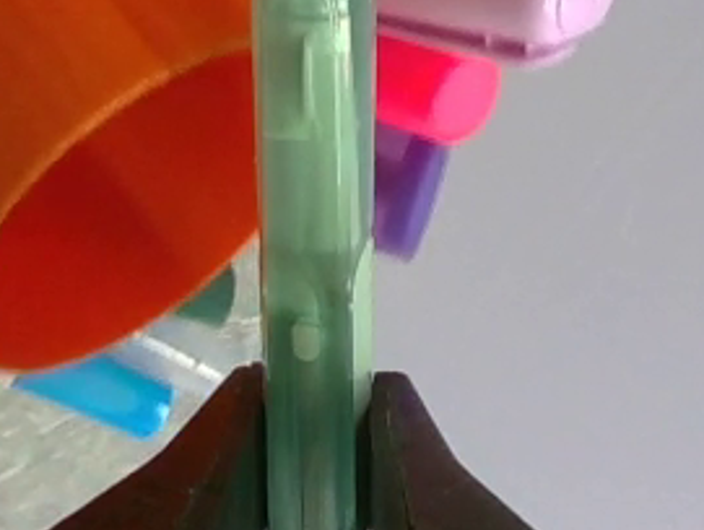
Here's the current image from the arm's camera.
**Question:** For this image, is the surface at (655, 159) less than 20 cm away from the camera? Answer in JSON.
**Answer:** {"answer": false}

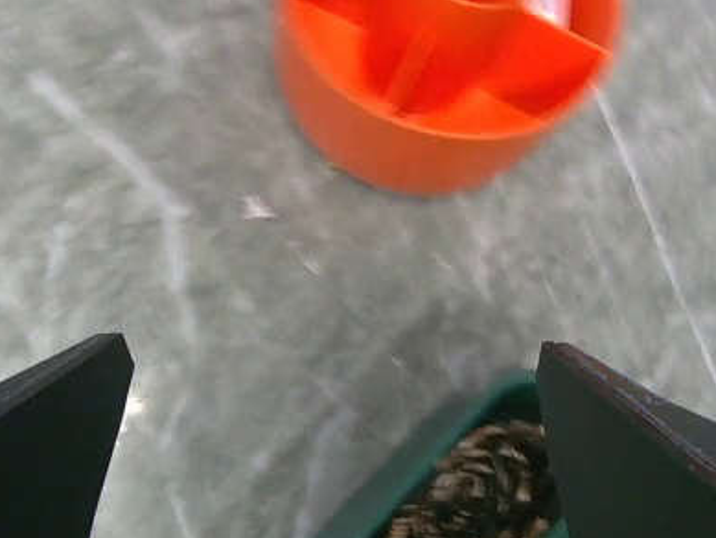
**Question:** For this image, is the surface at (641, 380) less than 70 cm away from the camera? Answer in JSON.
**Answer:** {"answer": true}

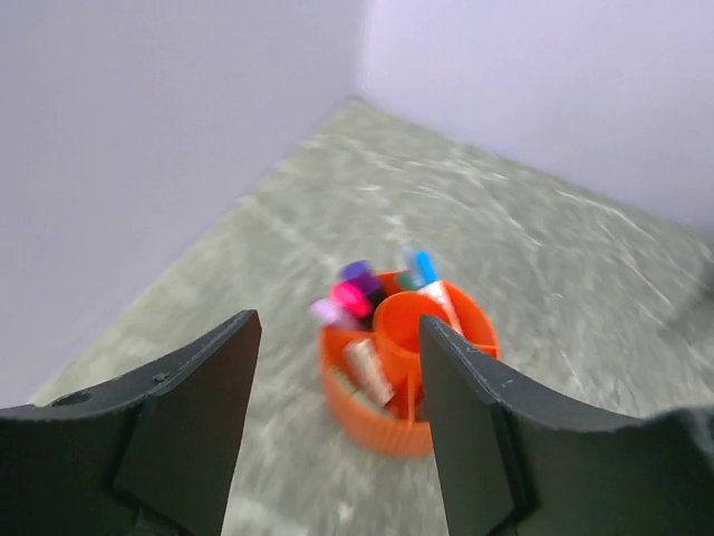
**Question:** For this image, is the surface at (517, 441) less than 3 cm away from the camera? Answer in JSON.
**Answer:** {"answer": false}

